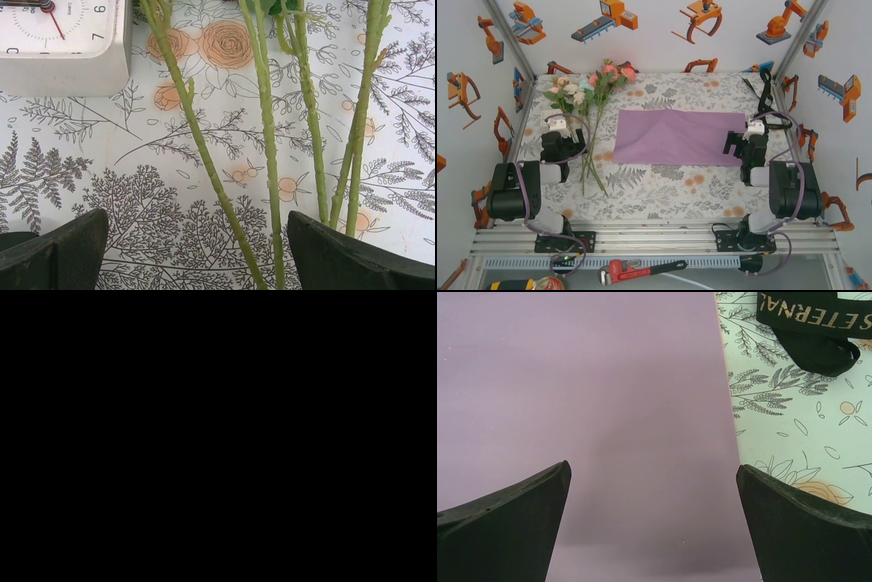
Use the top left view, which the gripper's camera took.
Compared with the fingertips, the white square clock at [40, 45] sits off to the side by 0.086 meters left.
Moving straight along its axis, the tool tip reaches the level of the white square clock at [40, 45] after 0.074 meters.
